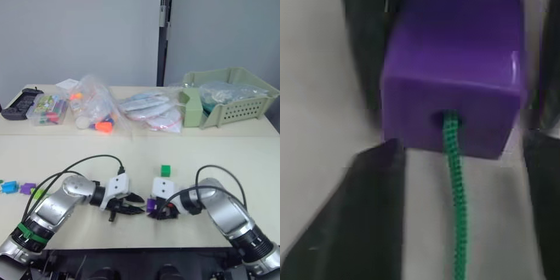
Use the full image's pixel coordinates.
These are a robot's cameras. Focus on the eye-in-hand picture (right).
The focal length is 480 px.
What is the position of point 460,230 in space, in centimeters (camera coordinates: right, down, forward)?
(0.8, 1.8, 9.7)

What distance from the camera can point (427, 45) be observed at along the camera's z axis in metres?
0.10

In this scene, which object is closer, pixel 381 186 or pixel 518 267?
pixel 381 186

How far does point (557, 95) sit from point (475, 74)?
0.066 ft

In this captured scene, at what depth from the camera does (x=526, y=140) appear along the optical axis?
97 millimetres

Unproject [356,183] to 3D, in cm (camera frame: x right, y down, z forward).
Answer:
(-1.0, 0.7, 7.9)

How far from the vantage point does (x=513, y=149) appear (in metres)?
0.11

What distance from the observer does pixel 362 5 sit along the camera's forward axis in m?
0.10

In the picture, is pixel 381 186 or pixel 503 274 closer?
pixel 381 186

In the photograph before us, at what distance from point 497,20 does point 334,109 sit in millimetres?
45

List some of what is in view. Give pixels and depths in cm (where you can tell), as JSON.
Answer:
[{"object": "lace", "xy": [461, 222]}, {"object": "purple block", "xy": [456, 84], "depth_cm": 9.3}]

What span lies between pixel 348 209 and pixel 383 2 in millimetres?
48

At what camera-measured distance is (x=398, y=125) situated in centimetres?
10.5

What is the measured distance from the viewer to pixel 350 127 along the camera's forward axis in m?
0.12

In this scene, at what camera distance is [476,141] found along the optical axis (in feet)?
0.35

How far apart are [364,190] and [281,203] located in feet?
0.12

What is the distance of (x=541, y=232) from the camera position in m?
0.08
